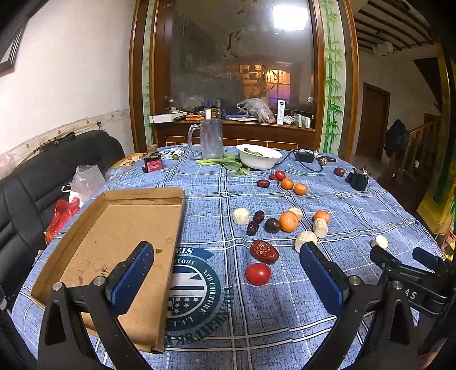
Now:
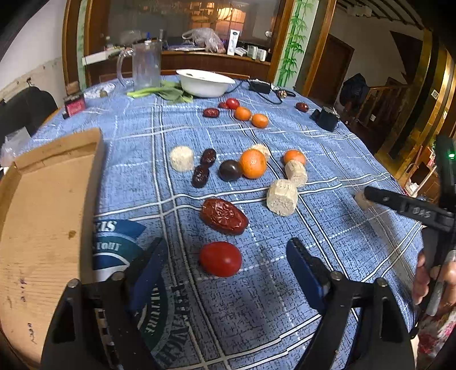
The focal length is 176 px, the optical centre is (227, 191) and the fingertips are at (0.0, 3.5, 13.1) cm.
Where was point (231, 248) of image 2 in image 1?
[265, 267]
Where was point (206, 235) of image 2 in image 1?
[252, 262]
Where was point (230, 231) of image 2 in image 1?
[267, 260]
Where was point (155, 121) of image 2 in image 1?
[221, 187]
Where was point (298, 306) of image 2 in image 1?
[306, 312]
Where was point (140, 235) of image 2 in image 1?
[209, 258]
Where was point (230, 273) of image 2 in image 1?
[262, 282]
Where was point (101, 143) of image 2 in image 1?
[183, 199]
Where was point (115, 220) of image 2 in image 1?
[192, 248]
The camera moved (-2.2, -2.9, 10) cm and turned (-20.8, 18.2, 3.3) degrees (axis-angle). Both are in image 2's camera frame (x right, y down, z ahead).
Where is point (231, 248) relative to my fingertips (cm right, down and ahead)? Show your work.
In image 1: (265, 267)
Lens distortion: too large to triangulate
Depth ≈ 12.8 cm
Right of the camera ≈ 0.3 cm
Down from the camera ≈ 4.3 cm
Offset = (right, down, depth) − fingertips = (0.3, 4.3, 12.8) − (0.0, 3.5, 13.1) = (0.3, 0.8, -0.3) cm
Between the fingers? yes
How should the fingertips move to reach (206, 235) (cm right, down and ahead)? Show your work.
In image 1: (252, 262)
Lens distortion: too large to triangulate
Depth ≈ 15.7 cm
Right of the camera = (x − centre x) × depth / focal length = (206 − 227) × 15.7 / 176 = -1.9 cm
Down from the camera = (y − centre y) × depth / focal length = (235 − 191) × 15.7 / 176 = 3.9 cm
Offset = (right, down, depth) − fingertips = (-1.9, 3.9, 15.7) − (0.0, 3.5, 13.1) = (-1.9, 0.4, 2.6) cm
Between the fingers? no
